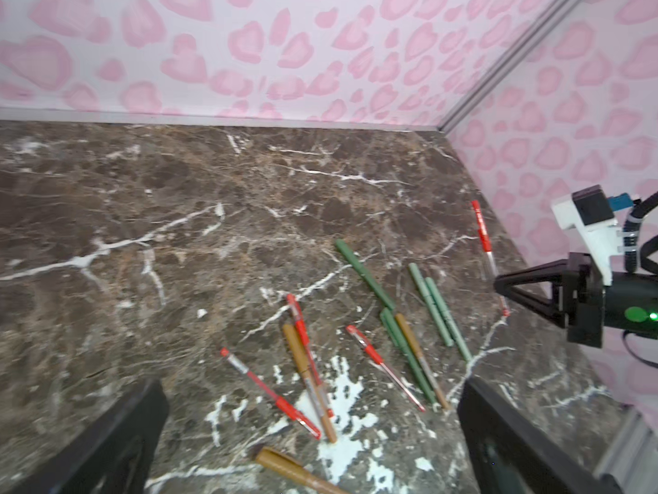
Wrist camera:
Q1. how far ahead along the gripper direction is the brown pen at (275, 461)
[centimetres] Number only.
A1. 12.4

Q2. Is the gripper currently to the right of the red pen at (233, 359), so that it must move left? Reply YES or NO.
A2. YES.

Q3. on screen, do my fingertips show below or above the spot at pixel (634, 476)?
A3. Above.

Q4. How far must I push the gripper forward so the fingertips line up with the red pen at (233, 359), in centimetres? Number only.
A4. 19.3

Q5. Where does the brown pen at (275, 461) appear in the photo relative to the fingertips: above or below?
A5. Below.

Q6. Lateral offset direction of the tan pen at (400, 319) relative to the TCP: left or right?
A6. right

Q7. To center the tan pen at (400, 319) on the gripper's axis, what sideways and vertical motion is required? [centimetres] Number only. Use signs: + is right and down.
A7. 15.0, 26.3

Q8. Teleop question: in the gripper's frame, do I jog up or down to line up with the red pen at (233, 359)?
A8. down

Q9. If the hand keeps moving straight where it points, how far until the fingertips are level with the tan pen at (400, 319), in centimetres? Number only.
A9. 30.5

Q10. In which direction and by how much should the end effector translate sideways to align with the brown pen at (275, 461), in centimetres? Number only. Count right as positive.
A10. -3.2

